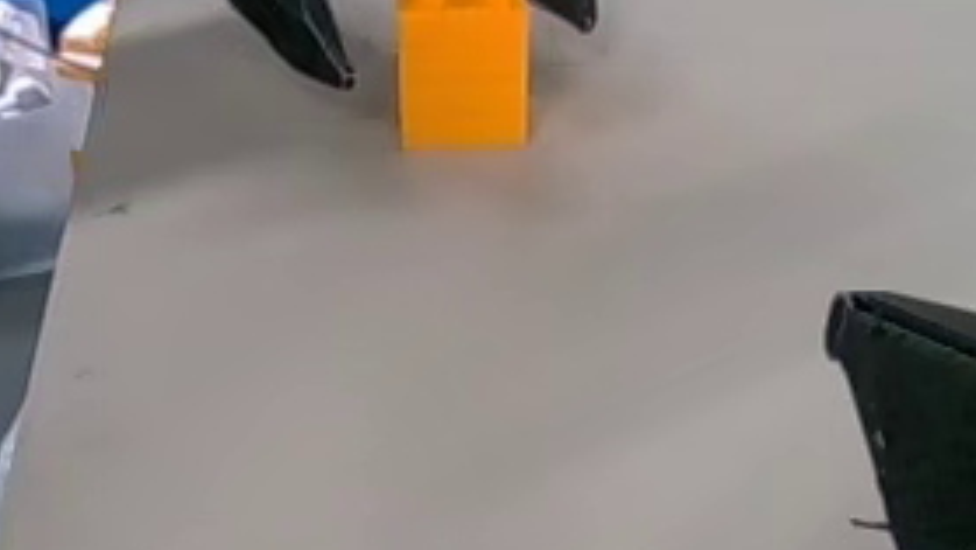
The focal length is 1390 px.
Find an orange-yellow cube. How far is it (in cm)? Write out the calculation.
Location: (460, 15)
Edges: (400, 49), (526, 49)
Apparent size = 526 - 400 = 126 px
Actual size ≈ 3.0 cm
Distance from the camera = focal length * actual size / apparent size = 1390 * 3.0 / 126 = 33.1 cm
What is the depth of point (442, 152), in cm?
34.6
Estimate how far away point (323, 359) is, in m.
0.280
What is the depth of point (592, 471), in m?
0.244
